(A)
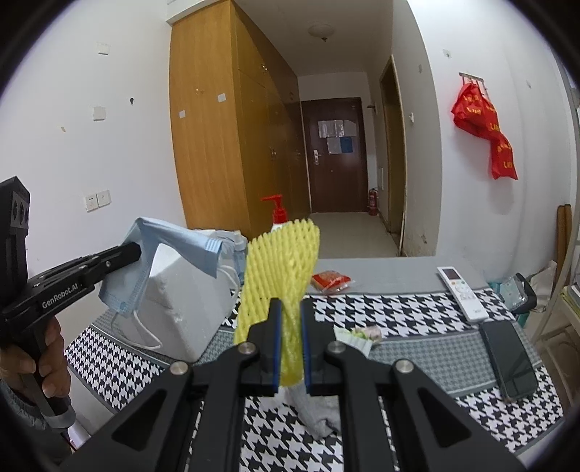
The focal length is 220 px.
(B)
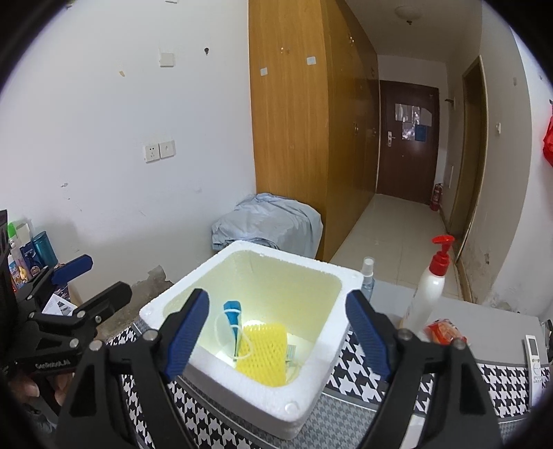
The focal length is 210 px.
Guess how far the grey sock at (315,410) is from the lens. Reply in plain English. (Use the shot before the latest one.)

Somewhere near 19.2 cm.

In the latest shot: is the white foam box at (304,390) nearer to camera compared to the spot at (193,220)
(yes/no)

yes

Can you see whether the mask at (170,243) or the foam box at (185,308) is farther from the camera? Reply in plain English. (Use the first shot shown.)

The foam box sits farther back.

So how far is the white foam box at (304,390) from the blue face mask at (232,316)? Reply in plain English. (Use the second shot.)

Roughly 14.1 cm in a straight line.

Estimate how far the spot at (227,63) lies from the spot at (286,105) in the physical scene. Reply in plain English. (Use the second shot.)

Estimated: 51.2 cm.

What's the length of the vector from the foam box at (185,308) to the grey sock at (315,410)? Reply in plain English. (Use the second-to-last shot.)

approx 21.7 cm

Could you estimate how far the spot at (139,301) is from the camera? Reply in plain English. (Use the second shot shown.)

Depth: 95.6 cm.

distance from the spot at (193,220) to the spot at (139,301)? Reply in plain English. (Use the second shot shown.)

Approximately 58.2 cm.

